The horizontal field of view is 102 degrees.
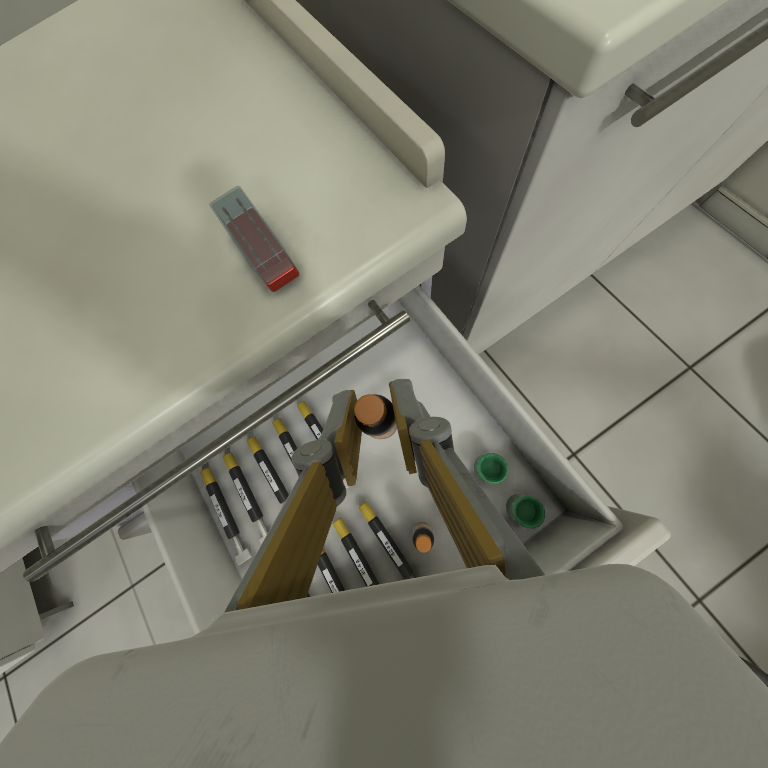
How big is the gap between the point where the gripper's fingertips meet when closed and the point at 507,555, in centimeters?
10.7

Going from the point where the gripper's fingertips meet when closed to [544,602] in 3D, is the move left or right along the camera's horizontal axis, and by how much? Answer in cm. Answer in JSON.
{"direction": "right", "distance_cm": 2.6}

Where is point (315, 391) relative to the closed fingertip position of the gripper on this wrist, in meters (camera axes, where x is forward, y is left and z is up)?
(0.234, 0.086, 0.008)

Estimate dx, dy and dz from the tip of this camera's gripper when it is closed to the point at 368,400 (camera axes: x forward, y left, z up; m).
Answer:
(-0.021, 0.003, 0.010)

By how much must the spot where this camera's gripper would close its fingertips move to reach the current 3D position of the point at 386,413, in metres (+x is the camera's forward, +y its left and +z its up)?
(-0.015, -0.006, 0.003)

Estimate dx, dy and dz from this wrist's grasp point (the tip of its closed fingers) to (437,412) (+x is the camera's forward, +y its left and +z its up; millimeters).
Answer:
(211, -71, -17)

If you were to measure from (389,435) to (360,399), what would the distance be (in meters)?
0.044

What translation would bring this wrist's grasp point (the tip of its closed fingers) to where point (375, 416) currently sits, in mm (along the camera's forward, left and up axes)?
(-24, 0, 2)

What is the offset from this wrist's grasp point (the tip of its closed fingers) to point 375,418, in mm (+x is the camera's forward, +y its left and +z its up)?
(-24, 0, 2)

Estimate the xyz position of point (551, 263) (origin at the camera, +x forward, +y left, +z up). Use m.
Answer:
(0.572, -0.310, 0.223)

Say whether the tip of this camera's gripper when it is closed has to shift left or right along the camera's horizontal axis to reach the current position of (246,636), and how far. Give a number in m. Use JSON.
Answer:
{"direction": "left", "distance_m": 0.016}

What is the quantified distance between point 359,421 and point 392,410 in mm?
21

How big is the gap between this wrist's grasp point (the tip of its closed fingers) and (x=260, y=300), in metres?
0.136

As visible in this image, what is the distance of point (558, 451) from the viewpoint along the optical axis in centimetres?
28.0

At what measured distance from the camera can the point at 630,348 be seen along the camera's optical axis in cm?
97.9

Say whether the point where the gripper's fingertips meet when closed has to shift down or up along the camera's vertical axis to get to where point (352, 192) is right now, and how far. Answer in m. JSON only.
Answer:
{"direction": "up", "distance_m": 0.172}

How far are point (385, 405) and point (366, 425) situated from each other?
15 mm

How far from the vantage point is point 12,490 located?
21.8 centimetres

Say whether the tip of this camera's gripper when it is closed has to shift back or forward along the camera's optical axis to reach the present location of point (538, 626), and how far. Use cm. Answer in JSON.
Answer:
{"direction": "back", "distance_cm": 13.2}

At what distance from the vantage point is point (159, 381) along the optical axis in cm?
22.6
